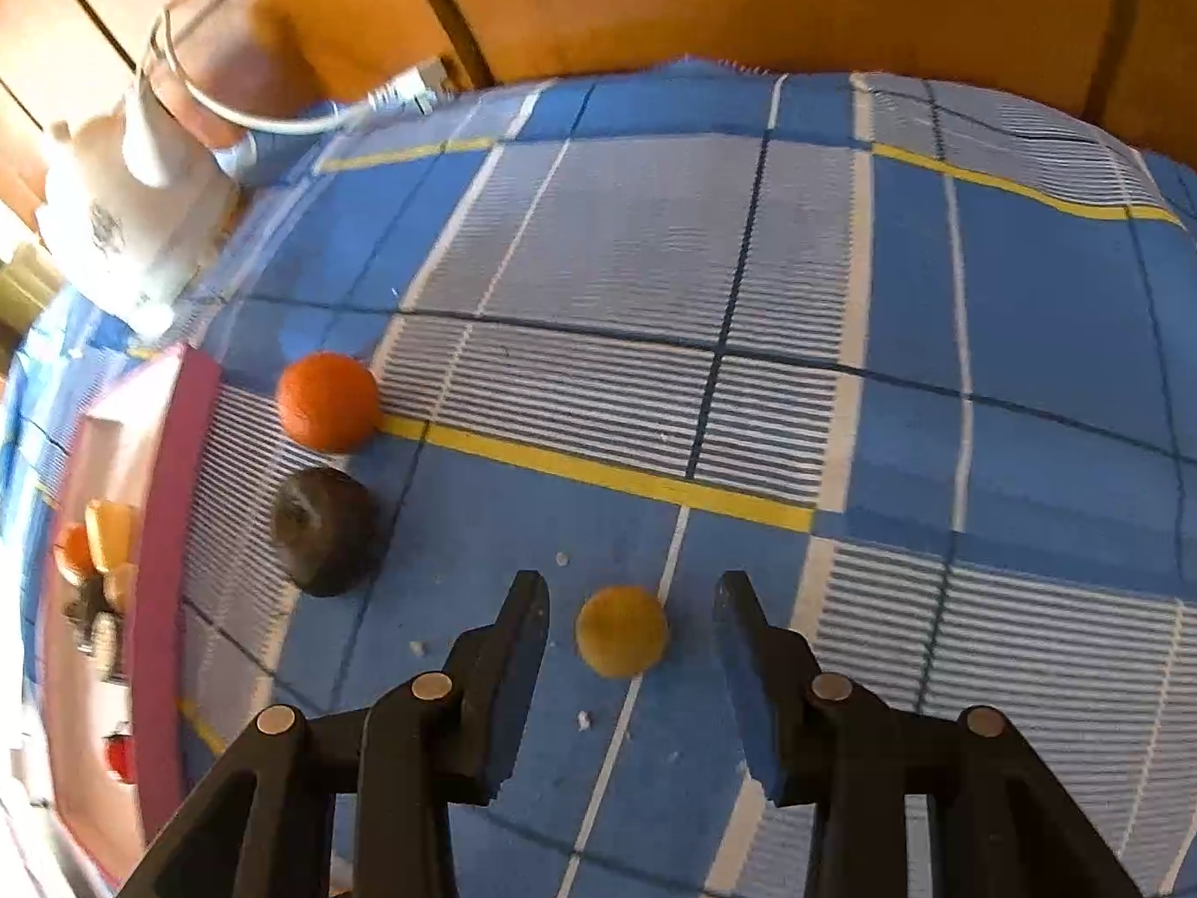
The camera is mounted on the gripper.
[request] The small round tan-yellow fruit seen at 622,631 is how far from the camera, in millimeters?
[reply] 125 mm
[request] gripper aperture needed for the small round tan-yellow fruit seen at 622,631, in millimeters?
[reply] 23 mm
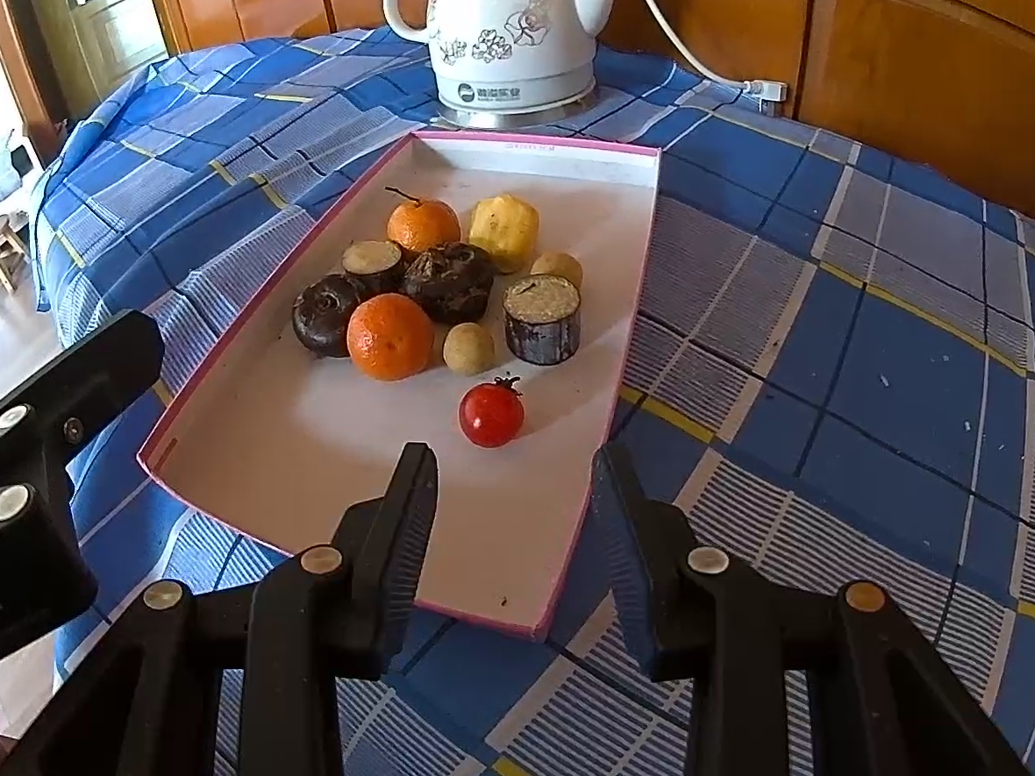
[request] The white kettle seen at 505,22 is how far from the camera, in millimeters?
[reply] 386 mm
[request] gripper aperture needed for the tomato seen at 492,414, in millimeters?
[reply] 27 mm
